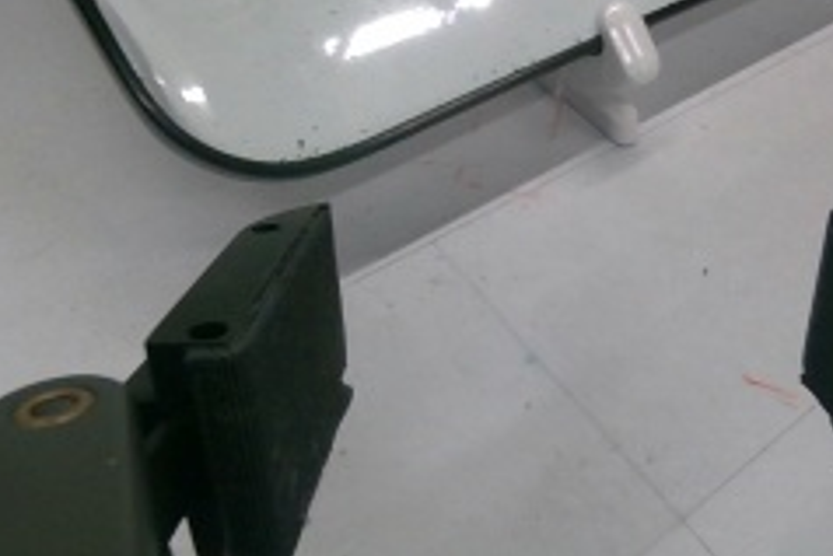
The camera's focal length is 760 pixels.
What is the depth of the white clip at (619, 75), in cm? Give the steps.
True span ≈ 3.0 cm
Opposite edges: (585, 114), (653, 38)
Span in the image = √((653 - 585)² + (114 - 38)²) = 102 px
Distance from the camera = focal length · true span / span in the image = 760 · 3.0 / 102 = 22.4 cm
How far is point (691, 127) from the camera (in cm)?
23.5
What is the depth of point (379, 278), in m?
0.190
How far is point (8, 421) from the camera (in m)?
0.072
